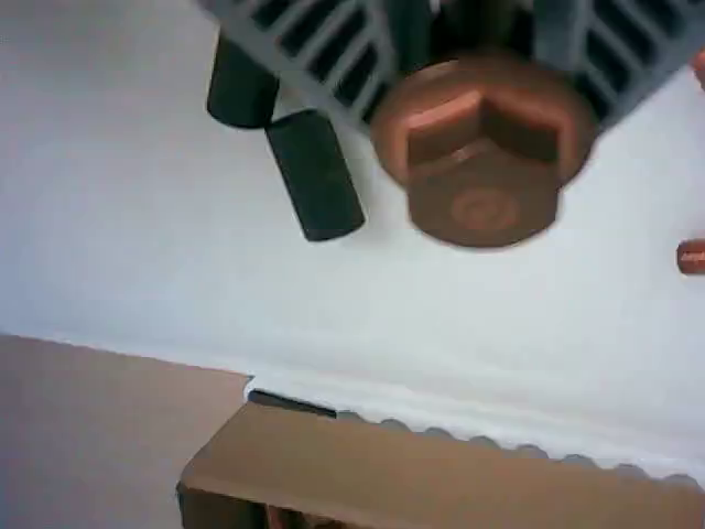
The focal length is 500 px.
Estimate the camera's range to the point at (22,347). Roughly is fine. Spell it out. twenty-two centimetres
How far do you reckon the point at (33,301) is from the point at (143,293)? Roughly is fine. Spell it out. five centimetres
Give me the range from the camera to the point at (143,293). Roughly is fine. Spell it out. twenty-five centimetres
I want to know how far the point at (33,301) is from the camera. Roughly is fine. Spell it out. twenty-three centimetres
What's the distance from my viewpoint to the point at (40,268)? Roughly is fine. Spell it out. twenty-three centimetres
how far away is the point at (54,260) from the camera in this shot
Roughly is fine. Spell it out. twenty-four centimetres
Let me know the depth of the point at (46,317). Roughly is fine. Spell it out. twenty-three centimetres
